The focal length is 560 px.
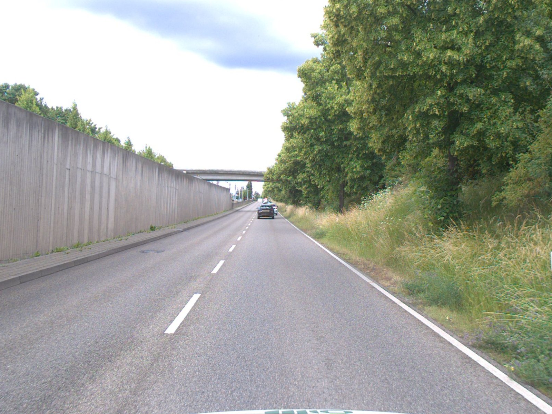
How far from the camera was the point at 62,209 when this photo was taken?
15.5 meters

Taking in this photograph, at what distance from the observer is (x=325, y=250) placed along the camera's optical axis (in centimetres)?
1986

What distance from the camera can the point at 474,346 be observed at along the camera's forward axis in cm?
625

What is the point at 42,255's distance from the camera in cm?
1402

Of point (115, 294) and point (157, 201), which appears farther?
point (157, 201)

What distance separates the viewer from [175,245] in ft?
69.4

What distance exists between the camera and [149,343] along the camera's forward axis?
627 cm

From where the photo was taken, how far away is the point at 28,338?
6486 mm

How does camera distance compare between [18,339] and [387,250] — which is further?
[387,250]

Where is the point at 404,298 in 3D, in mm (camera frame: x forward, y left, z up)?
(9395, -2173, -1468)

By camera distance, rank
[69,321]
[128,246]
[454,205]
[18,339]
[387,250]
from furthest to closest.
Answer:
[128,246]
[387,250]
[454,205]
[69,321]
[18,339]

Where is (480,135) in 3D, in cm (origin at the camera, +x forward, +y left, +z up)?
(1191, -437, 146)

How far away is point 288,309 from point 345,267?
6.05 meters

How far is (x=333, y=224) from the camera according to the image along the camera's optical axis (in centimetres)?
2547

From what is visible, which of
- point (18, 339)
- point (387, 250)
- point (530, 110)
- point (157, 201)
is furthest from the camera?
point (157, 201)

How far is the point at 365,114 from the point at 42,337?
9663 millimetres

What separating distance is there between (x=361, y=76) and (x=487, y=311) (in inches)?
307

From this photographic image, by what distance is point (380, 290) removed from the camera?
10557mm

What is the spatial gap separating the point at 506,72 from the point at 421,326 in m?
6.75

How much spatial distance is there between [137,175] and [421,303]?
57.6 ft

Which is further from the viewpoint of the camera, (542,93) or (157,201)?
(157,201)

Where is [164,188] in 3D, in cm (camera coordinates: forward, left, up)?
(3092, 616, 95)

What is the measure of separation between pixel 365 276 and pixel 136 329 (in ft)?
22.3
